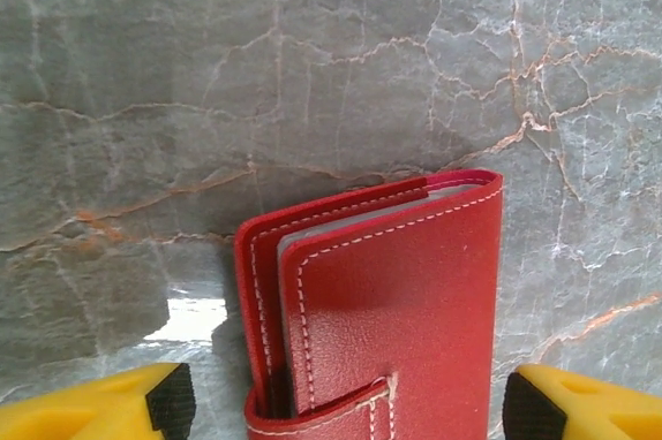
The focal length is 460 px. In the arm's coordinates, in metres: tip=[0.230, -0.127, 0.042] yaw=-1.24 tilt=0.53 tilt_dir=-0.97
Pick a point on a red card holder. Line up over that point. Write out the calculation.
Red card holder: at (369, 310)
Where the gripper would land: (330, 362)
Offset right in the picture: about 0.010 m
Offset up in the picture: about 0.010 m
Picture right, in the arm's axes = (cos(yaw), sin(yaw)) = (cos(-1.24), sin(-1.24)) = (0.325, -0.946)
Picture up, in the arm's axes = (-sin(yaw), cos(yaw)) = (0.946, 0.325)
Move = offset right * picture right + offset up * picture up = 0.010 * (0.325, -0.946) + 0.010 * (0.946, 0.325) = (0.013, -0.006) m
Goal = tip + move = (0.230, -0.127) + (0.013, -0.006) = (0.243, -0.133) m
Distance to move = sqrt(0.013^2 + (-0.006)^2) = 0.014 m
Lined up already (within 0.02 m)? 0.014 < 0.02, so yes
